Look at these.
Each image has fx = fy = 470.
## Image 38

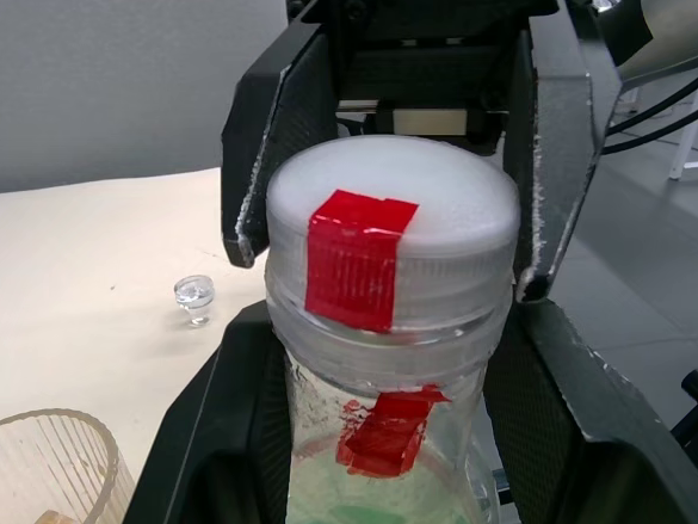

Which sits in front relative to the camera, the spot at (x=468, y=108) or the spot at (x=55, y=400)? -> The spot at (x=468, y=108)
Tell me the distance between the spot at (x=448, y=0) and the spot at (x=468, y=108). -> 1 inch
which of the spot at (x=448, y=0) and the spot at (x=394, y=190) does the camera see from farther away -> The spot at (x=448, y=0)
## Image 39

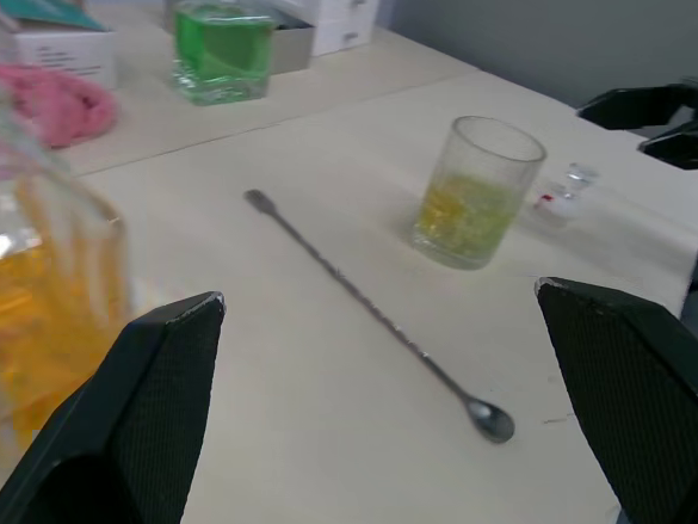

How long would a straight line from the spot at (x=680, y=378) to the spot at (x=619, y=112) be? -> 14 inches
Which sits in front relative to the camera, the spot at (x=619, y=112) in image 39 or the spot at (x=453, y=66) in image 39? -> The spot at (x=619, y=112) in image 39
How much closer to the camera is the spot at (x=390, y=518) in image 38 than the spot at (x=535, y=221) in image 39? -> 15 inches
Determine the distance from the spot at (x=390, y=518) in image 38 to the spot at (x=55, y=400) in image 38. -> 11 inches
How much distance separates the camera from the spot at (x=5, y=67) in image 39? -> 14 inches
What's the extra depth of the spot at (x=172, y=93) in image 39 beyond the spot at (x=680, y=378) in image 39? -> 18 inches
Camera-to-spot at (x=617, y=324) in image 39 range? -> 3 inches
